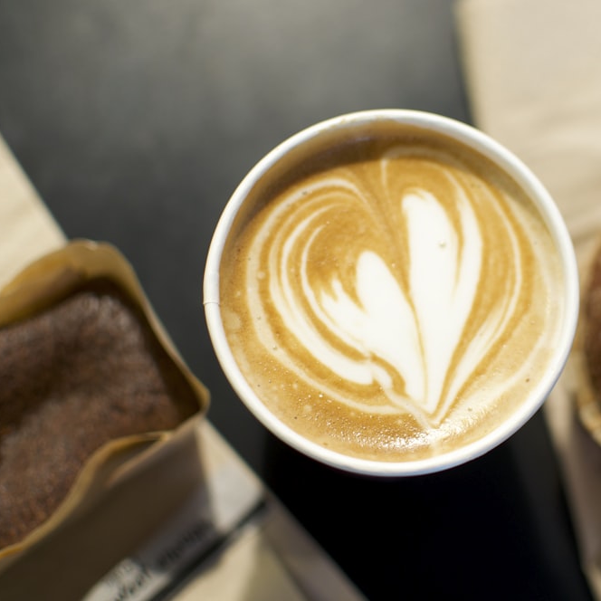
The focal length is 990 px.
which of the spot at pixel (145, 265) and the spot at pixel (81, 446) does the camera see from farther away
spot at pixel (145, 265)
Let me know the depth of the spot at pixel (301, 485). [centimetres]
30.9
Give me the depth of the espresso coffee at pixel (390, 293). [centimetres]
23.6
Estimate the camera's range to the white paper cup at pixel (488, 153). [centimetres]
24.4
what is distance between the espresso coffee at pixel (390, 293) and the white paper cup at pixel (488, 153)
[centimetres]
4.3
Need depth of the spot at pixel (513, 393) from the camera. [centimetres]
23.3
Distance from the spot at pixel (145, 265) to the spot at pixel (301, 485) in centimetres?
8.6
